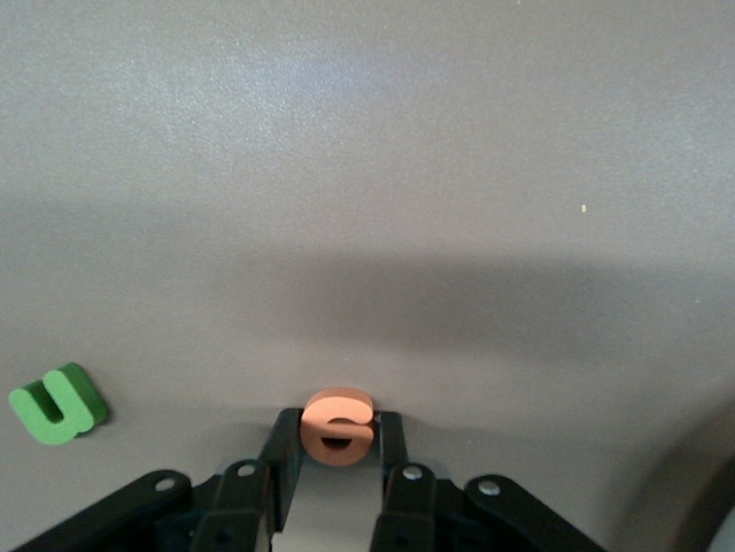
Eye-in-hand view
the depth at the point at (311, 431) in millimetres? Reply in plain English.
It's about 146 millimetres away.
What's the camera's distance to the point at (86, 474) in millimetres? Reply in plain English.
162 millimetres from the camera.
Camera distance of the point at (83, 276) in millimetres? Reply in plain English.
It's roughly 150 millimetres from the lens.
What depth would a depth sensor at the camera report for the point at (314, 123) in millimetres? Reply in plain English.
That's 140 millimetres.
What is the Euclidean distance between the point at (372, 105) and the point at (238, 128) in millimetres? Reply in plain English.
It's about 43 millimetres.
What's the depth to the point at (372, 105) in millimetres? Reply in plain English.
Approximately 138 millimetres.
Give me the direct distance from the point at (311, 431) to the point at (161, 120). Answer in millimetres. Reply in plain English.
It comes to 111 millimetres.
